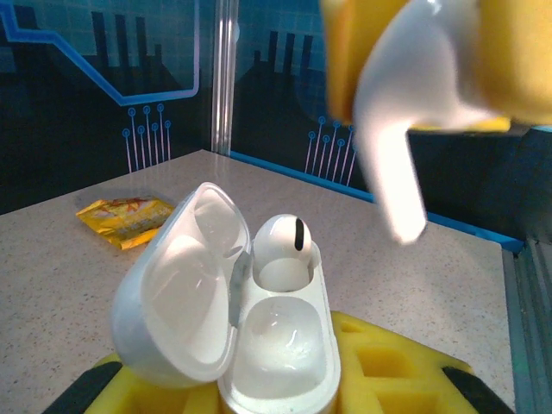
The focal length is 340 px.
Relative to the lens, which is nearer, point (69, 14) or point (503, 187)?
point (69, 14)

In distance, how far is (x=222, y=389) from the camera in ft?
0.180

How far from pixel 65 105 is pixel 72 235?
0.741 feet

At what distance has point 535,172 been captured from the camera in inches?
23.37

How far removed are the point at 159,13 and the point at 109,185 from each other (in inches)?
13.89

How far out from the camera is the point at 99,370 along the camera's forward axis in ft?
0.204

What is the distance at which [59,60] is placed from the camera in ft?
1.727

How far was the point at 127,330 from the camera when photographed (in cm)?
4.7

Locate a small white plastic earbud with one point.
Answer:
[392, 159]

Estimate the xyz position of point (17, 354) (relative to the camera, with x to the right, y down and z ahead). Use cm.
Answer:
(-24.4, 14.0, 31.5)

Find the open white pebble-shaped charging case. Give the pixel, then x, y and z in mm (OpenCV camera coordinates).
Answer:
(185, 302), at (-16, 17, 58)

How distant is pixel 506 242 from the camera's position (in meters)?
0.641

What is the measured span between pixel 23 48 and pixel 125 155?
0.246m

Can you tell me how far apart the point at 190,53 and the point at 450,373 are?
0.815 meters

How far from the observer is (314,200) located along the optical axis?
26.83 inches

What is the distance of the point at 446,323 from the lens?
41.2cm

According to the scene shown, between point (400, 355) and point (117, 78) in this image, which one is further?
point (117, 78)

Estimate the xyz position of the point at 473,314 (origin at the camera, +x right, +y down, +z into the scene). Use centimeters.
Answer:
(25.5, 13.9, 43.0)

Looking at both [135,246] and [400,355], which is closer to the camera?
[400,355]
